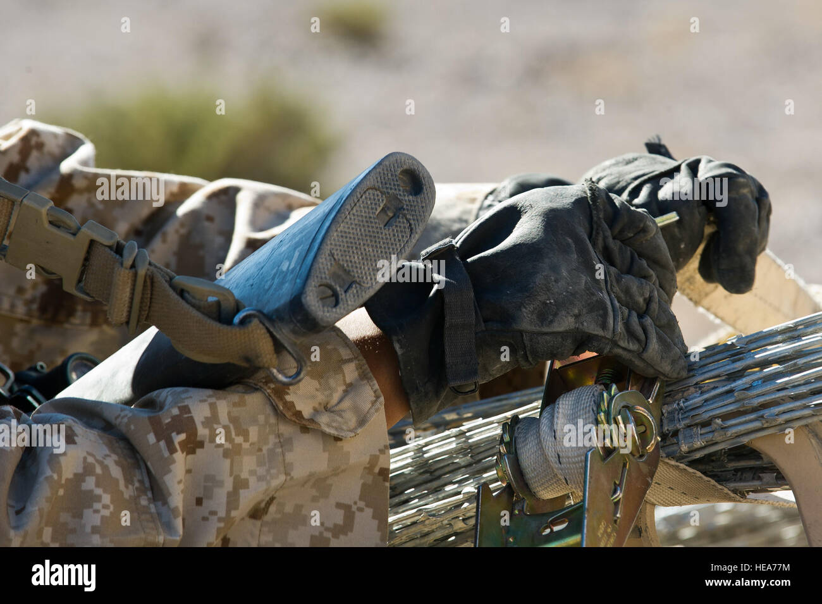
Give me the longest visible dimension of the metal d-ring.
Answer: 5.5 cm.
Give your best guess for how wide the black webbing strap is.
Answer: 2.0 cm.
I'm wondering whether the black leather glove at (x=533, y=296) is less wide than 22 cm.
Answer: Yes.
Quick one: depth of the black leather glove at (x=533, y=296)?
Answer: 98.4 cm.
